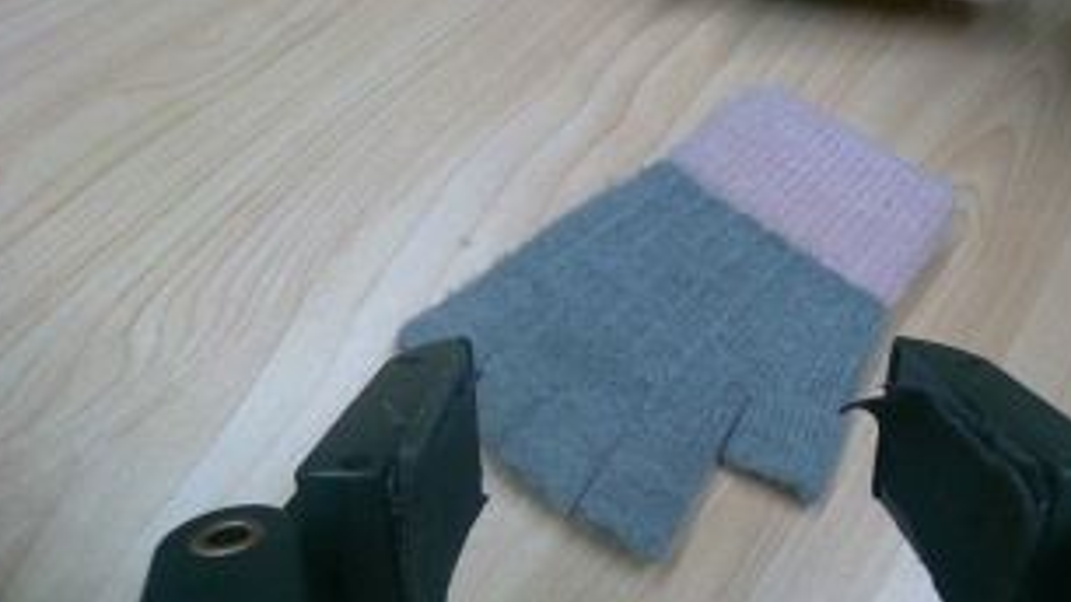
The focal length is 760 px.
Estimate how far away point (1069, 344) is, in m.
0.237
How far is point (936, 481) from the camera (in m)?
0.092
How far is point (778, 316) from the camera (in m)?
0.216
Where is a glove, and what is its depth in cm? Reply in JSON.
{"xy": [673, 327], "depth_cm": 20.9}
